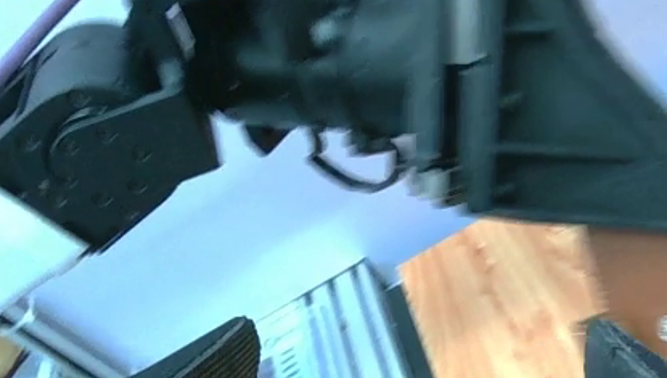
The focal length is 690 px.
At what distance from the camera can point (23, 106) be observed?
271mm

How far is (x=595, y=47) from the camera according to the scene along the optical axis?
21.1 cm

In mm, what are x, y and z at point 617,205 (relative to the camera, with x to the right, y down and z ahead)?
(92, 5, 212)

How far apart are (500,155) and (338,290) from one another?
0.55 metres

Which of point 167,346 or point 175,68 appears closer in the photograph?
point 175,68

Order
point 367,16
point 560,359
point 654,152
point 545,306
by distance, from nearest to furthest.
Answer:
point 654,152 < point 367,16 < point 560,359 < point 545,306

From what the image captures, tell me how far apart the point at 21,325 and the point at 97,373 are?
0.10 meters

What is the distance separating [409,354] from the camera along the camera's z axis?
25.57 inches

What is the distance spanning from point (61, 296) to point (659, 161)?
645 millimetres

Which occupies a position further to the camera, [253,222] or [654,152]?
[253,222]

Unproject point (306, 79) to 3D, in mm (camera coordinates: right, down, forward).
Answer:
(-8, -39, 261)

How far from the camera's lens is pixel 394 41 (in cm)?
24.0

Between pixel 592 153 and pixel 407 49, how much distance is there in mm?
71

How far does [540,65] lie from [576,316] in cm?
40.7

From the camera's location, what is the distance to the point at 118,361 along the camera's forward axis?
0.78m

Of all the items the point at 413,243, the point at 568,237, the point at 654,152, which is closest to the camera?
the point at 654,152

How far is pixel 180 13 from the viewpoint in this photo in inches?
10.75

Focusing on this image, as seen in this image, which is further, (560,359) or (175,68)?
(560,359)

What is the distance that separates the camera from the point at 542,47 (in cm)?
22.0

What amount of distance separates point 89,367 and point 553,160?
65.1 centimetres

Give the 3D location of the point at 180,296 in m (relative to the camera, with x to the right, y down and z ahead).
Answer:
(-0.155, 0.114, 0.750)

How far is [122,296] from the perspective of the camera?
2.421 ft

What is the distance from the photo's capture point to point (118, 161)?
265mm
